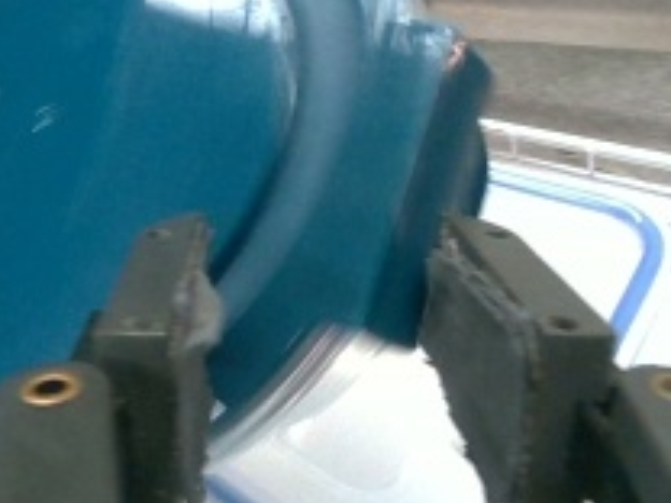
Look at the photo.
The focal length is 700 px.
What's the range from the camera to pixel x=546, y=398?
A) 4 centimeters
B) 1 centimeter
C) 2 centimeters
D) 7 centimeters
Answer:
D
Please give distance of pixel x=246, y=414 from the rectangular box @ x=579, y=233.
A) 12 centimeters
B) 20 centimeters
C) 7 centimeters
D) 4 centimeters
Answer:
A
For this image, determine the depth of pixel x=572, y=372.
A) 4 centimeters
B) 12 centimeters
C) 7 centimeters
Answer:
C
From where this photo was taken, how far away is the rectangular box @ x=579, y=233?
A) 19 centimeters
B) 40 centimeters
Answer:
A
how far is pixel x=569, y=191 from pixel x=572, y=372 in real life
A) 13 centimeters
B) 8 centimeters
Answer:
A
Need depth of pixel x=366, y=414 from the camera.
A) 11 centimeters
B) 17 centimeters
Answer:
B
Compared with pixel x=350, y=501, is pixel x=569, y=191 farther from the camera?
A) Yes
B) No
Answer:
A
